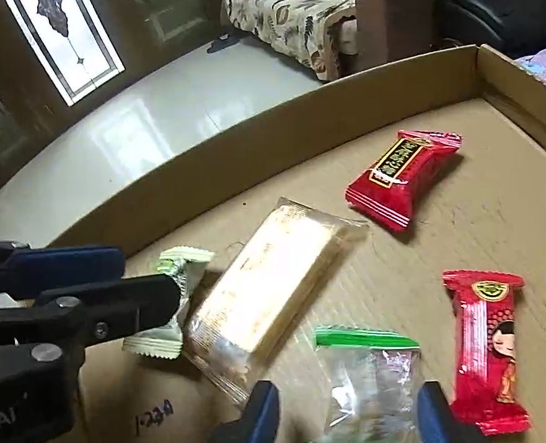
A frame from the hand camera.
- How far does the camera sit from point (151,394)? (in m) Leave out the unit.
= 0.151
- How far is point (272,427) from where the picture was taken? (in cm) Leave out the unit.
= 9.5
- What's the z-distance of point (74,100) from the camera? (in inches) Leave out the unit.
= 100.4
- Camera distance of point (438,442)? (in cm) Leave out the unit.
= 7.5
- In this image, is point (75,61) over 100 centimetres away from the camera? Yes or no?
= Yes
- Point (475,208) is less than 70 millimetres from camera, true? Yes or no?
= No
